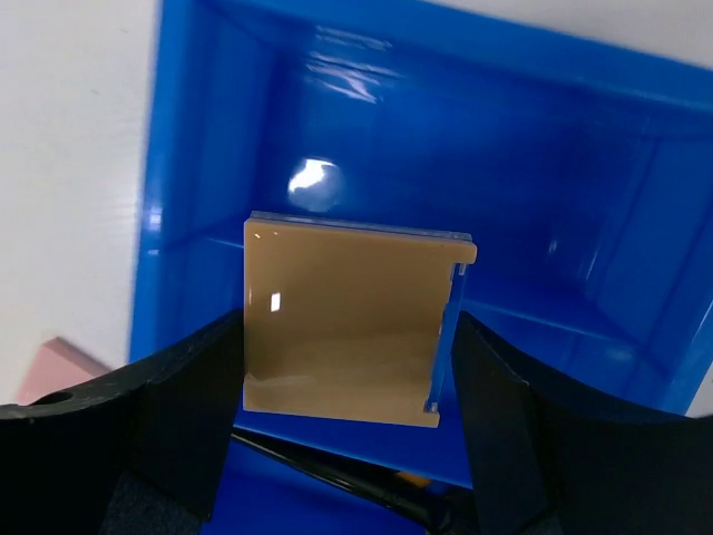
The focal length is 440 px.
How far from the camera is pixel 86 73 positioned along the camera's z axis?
220 mm

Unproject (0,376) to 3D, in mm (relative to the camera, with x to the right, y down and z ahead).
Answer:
(-230, 70, 272)

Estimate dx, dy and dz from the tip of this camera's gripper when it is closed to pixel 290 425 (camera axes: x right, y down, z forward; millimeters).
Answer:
(-29, 55, 52)

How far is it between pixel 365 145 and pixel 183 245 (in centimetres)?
10.0

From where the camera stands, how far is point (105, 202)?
0.237 metres

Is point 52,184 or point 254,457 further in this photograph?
point 254,457

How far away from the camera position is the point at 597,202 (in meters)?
0.212

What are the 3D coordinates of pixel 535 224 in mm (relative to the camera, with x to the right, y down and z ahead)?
(84, -20, 217)

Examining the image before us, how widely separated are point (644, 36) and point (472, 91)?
8.2 cm

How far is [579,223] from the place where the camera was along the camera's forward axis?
0.215 meters

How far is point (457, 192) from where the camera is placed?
8.55 inches

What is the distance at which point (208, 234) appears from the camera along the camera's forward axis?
183mm

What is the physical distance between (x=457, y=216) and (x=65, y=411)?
0.186 metres

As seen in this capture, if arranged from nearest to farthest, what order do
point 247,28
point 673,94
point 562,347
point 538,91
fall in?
point 673,94 < point 247,28 < point 538,91 < point 562,347

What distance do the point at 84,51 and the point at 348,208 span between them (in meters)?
0.154

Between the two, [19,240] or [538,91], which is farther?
[19,240]

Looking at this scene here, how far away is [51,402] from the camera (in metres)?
0.071

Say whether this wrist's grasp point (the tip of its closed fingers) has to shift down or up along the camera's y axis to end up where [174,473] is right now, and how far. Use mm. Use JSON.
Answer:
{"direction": "down", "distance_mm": 25}

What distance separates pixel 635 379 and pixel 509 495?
109 millimetres

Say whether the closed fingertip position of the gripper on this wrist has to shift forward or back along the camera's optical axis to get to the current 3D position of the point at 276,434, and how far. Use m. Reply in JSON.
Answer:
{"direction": "forward", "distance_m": 0.047}

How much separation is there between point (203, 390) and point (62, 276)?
20.0cm

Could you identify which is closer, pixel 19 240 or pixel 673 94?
pixel 673 94

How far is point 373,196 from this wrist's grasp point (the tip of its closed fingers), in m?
0.090

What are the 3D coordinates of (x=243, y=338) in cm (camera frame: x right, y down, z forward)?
(-3.9, 2.3, 13.7)

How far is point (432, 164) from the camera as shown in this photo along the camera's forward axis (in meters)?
0.215

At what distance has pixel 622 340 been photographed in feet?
0.567

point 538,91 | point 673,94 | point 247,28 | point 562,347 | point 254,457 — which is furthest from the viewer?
point 254,457
